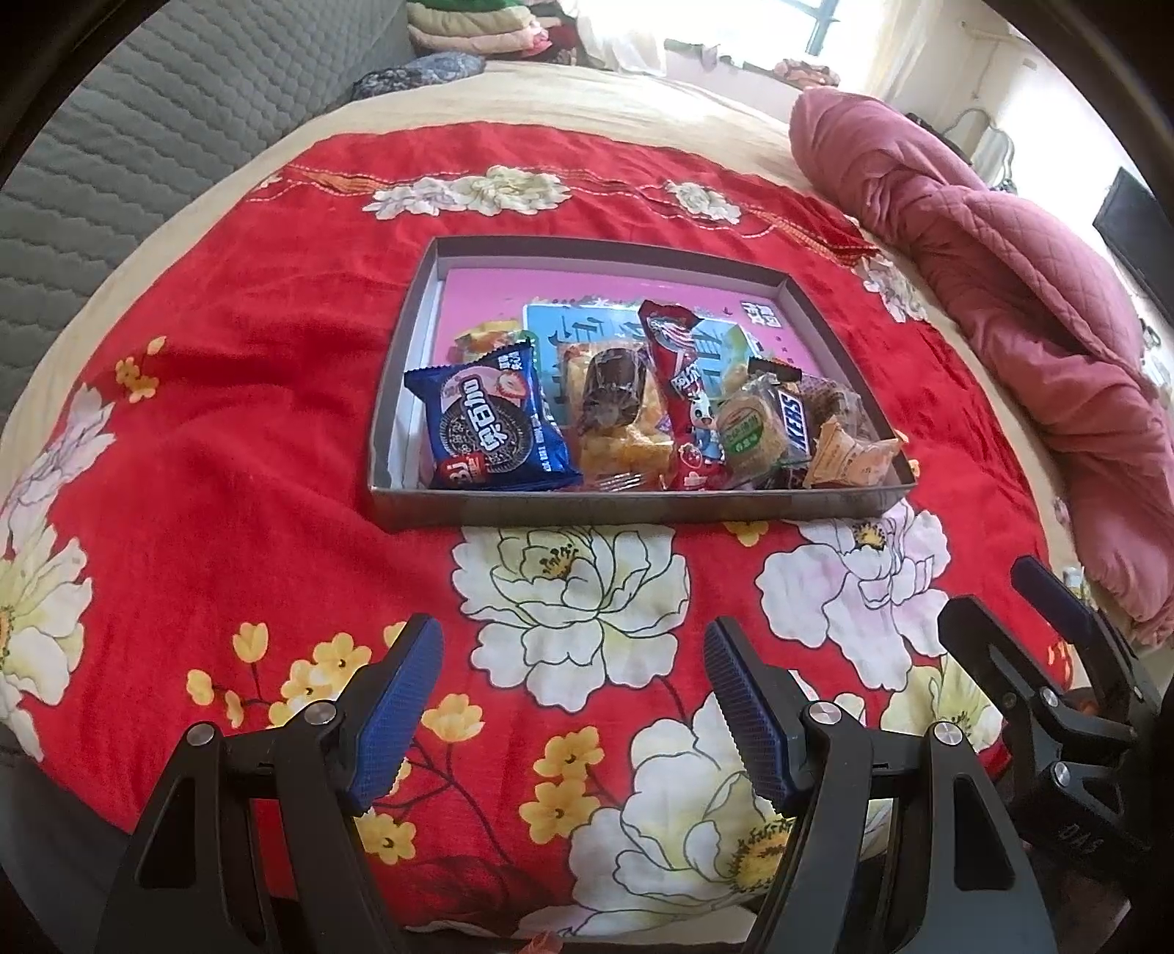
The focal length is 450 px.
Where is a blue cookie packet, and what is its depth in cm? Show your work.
Location: (491, 432)
Opposite edges: (430, 443), (546, 413)
Size in pixels = sqrt((546 - 430)^2 + (443 - 413)^2) = 120 px
True size ≈ 5.1 cm
Distance = focal length * true size / size in pixels = 450 * 5.1 / 120 = 19.1 cm
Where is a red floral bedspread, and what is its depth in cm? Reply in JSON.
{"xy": [193, 564], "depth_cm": 15.8}
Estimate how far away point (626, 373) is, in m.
0.188
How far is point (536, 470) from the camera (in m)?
0.186
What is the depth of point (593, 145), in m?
0.481
